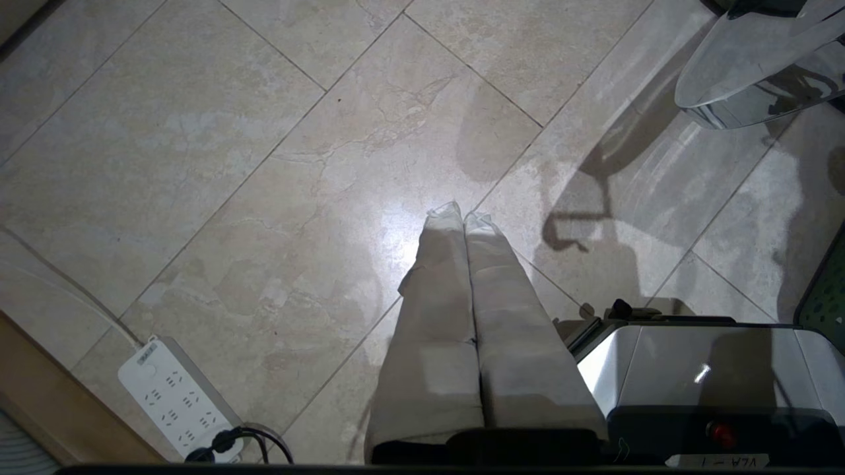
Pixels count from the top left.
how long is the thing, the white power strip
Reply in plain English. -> Maybe 19.1 centimeters.
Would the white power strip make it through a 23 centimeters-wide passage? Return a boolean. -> true
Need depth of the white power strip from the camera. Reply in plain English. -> Roughly 69.9 centimeters from the viewpoint.
